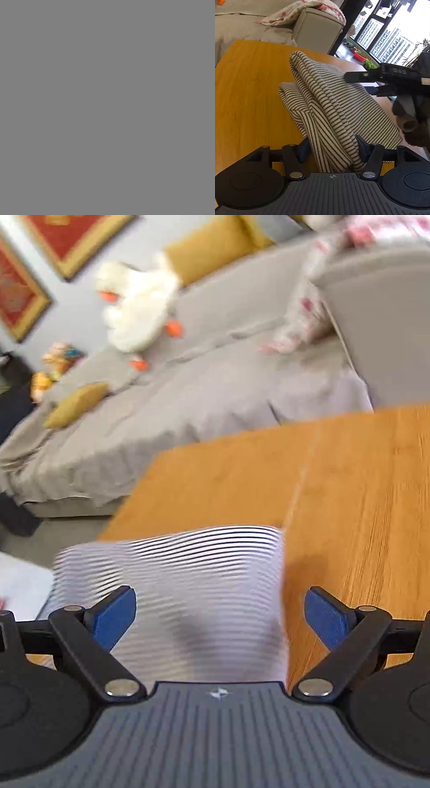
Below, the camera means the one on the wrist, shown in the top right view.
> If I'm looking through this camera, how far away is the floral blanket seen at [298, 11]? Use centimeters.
I'd say 59.4 cm.
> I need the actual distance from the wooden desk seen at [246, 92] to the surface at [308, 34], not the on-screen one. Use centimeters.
~55.8 cm
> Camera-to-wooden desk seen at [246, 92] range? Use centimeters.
Close to 18.5 cm.
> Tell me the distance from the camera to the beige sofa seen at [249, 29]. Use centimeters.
Depth: 51.9 cm.
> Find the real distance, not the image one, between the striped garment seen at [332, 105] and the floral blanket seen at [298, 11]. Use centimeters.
About 77.6 cm apart.
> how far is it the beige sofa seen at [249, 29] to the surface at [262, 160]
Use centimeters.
Roughly 76.8 cm.
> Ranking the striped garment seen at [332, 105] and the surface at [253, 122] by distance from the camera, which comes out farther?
The surface at [253, 122] is the farther one.
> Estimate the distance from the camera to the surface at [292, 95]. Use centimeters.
Roughly 15.9 cm from the viewpoint.
